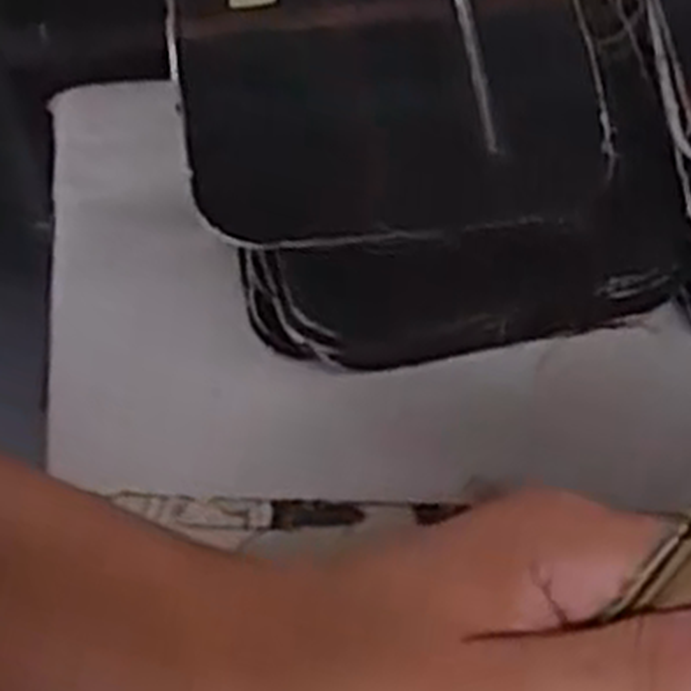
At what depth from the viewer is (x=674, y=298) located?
44.4cm

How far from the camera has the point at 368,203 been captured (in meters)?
0.402

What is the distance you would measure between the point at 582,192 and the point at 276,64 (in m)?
0.104

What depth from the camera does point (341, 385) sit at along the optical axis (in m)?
0.455

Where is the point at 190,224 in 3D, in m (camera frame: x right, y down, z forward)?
(-0.056, -0.044, 0.499)

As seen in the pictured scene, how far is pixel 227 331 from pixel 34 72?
1.381 meters

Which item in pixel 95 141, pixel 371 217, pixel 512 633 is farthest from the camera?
pixel 95 141

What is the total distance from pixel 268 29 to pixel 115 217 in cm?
10.4

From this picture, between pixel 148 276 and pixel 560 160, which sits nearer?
pixel 560 160

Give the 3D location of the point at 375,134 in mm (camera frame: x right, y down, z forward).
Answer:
(9, -65, 415)

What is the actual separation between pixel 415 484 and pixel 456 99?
0.122m

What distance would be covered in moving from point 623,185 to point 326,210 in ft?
0.307

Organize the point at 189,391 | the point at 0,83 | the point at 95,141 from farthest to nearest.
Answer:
the point at 0,83 → the point at 95,141 → the point at 189,391

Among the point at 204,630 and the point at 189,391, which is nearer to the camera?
the point at 204,630

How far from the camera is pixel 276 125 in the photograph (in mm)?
413

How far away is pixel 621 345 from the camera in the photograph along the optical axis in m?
0.452

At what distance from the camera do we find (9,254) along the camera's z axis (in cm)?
184.3

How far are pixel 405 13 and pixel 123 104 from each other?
145mm

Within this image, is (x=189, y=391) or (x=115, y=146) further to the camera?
(x=115, y=146)

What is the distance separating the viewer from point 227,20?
0.438 meters

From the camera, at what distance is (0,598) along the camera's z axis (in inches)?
13.75

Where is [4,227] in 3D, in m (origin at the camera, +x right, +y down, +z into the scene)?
(-0.450, -0.157, 1.833)

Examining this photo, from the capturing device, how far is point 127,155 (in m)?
0.524
